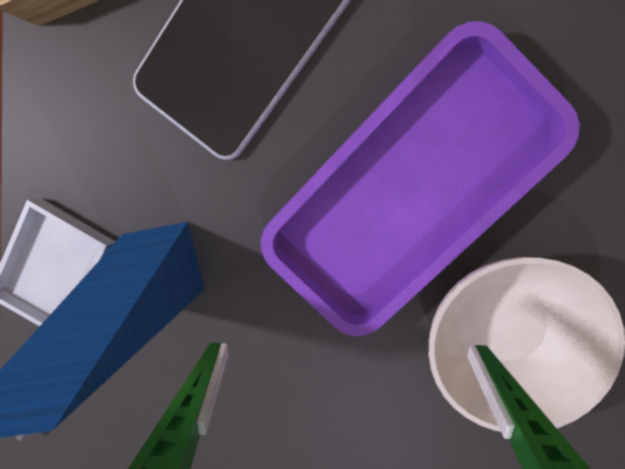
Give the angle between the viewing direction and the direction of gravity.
Approximately 12 degrees.
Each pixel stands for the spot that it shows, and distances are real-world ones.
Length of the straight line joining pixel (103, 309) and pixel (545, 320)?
Approximately 24.9 cm.
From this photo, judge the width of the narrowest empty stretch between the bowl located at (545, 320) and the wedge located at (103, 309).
Approximately 14.0 cm.
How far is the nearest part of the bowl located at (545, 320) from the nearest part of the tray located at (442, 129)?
Approximately 1.1 cm.
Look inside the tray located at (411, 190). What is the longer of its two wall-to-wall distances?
Approximately 16.1 cm.
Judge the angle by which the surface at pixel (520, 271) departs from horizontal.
Approximately 52 degrees.
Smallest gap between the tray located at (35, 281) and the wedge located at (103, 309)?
Approximately 0.6 cm.
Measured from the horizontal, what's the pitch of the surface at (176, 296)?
Approximately 90 degrees.
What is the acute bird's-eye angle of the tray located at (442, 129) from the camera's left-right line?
Approximately 46 degrees.
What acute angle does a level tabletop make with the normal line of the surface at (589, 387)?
Approximately 14 degrees.
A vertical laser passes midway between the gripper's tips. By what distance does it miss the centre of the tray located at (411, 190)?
Approximately 5.7 cm.
